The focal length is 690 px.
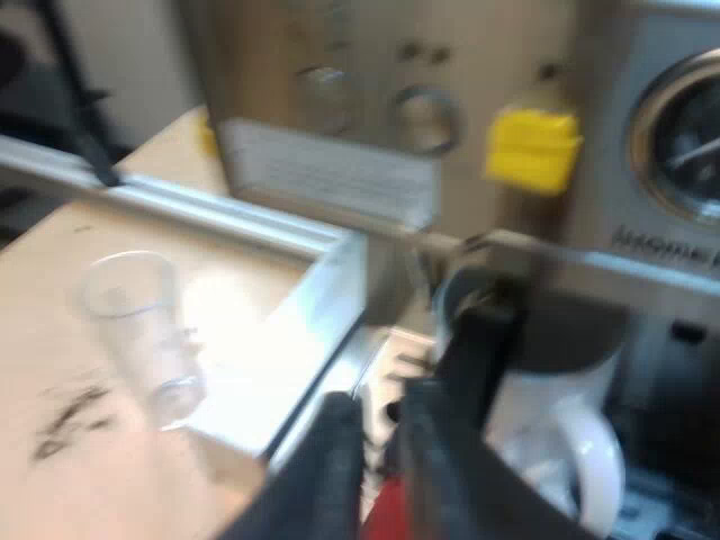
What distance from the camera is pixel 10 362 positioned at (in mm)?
500

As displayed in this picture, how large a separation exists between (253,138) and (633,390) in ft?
0.829

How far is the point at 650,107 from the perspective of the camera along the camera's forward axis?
16.1cm

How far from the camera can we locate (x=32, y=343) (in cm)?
51.4

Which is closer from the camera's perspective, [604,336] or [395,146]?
[395,146]

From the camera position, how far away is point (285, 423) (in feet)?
1.289

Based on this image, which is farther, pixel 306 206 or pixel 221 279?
pixel 221 279

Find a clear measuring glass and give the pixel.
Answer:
[141,321]

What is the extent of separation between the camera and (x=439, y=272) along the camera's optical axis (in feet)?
1.246

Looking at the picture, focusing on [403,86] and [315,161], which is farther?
[315,161]

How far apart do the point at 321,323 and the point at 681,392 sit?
0.707 ft

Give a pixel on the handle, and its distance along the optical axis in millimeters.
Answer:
(478, 348), 234 millimeters

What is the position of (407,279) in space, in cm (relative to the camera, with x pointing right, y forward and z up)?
(2.2, 39.8, 0.2)

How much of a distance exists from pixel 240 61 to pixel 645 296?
0.442ft

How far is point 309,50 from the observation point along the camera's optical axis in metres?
0.187

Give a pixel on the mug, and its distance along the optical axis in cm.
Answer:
(563, 450), 30.9 cm

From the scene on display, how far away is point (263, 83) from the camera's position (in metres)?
0.201

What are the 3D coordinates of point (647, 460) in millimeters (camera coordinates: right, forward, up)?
(147, 367, -94)

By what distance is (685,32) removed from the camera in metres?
0.146

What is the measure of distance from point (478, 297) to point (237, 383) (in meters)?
0.208
